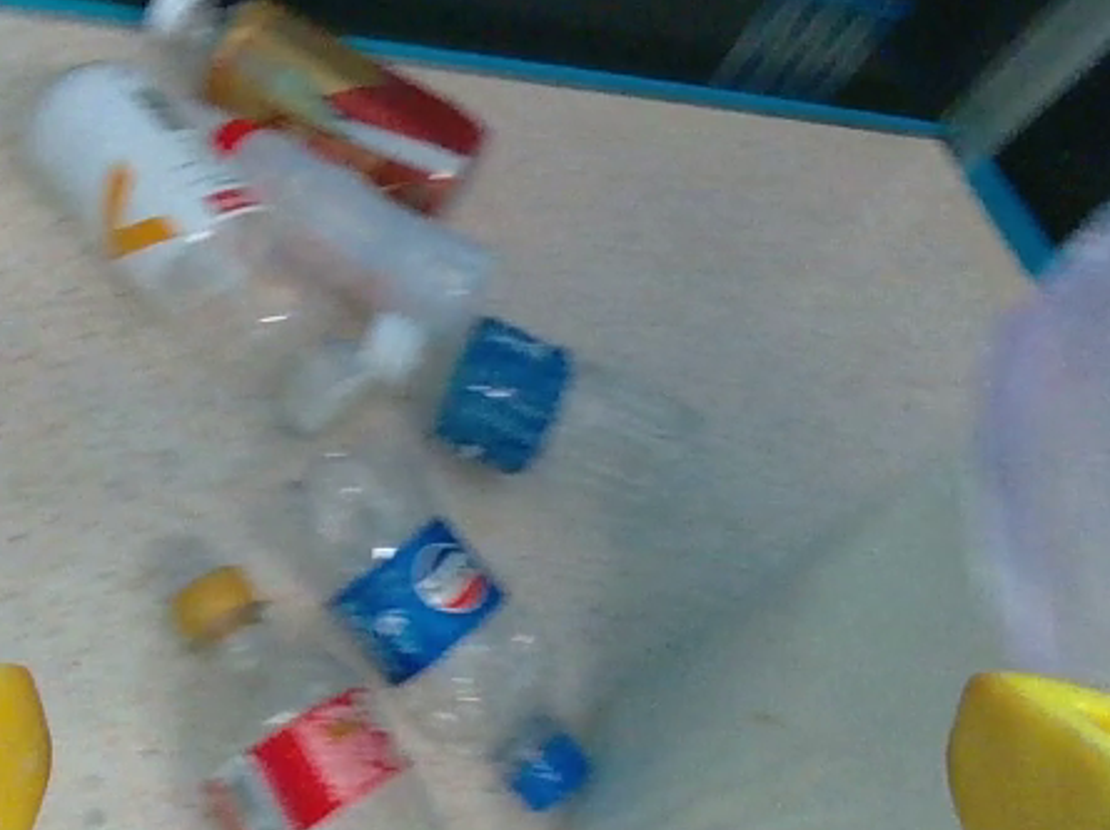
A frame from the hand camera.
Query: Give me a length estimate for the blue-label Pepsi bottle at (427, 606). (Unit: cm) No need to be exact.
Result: Roughly 16 cm
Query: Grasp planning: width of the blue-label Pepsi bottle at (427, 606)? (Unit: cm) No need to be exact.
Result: Roughly 5 cm
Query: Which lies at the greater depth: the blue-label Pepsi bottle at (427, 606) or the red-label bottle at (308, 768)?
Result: The blue-label Pepsi bottle
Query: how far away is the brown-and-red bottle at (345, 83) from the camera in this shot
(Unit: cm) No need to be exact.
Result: Roughly 48 cm
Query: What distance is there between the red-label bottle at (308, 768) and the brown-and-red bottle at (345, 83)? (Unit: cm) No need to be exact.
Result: Roughly 32 cm
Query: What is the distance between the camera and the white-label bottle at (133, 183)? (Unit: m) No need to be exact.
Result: Roughly 0.40 m
